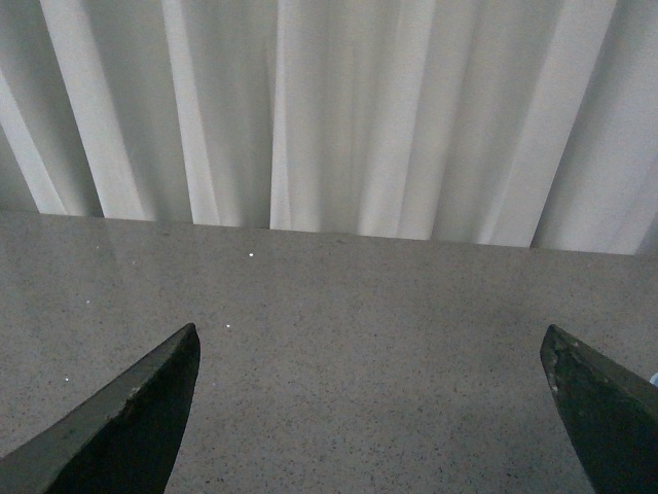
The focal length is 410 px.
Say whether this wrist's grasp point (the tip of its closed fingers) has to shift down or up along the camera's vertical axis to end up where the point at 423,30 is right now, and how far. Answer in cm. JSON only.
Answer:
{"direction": "up", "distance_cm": 29.1}

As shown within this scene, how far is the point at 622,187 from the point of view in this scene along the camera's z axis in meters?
0.595

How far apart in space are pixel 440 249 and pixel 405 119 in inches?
8.56

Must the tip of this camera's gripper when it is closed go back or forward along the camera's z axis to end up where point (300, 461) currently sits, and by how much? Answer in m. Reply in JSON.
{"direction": "forward", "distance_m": 0.250}

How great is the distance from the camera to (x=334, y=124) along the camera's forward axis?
0.601 m

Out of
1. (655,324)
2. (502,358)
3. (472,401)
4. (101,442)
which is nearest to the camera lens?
(101,442)

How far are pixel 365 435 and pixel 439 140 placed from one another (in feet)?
1.335

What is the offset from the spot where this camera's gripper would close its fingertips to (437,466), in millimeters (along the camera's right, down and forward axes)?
(85, 162, 249)

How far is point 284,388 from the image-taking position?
416mm

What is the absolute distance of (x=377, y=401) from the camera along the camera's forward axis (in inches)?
16.01

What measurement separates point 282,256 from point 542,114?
16.27 inches

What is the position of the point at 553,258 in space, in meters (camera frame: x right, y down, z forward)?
(0.359, 0.009, 0.651)

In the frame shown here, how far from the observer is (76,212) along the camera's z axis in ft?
2.360

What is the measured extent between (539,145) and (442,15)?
22.3cm

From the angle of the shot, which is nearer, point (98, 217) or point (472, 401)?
point (472, 401)

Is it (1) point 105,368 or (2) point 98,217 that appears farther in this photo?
(2) point 98,217

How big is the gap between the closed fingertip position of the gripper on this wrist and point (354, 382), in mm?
345

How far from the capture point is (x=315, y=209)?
0.662 m

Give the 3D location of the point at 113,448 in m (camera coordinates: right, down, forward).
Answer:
(-0.035, 0.031, 0.065)

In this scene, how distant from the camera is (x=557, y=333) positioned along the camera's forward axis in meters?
0.096

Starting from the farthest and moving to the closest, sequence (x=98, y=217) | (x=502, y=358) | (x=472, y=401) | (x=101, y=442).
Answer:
(x=98, y=217), (x=502, y=358), (x=472, y=401), (x=101, y=442)

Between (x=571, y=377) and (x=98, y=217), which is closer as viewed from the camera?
(x=571, y=377)

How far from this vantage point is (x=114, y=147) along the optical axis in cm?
62.1

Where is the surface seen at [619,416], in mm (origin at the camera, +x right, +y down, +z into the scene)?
(54, 31, 76)

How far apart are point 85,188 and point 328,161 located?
431 millimetres

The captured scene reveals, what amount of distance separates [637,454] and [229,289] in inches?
20.34

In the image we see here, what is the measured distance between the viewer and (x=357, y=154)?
632mm
